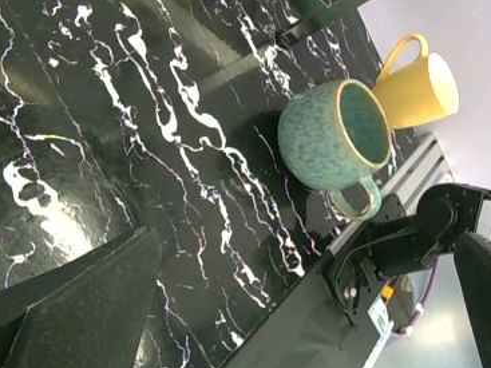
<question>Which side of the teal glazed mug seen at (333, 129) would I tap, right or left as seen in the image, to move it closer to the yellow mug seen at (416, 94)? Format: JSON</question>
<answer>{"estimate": "left"}</answer>
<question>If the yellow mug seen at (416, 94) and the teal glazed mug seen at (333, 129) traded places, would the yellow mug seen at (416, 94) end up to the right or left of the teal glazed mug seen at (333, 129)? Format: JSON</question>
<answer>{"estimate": "left"}</answer>
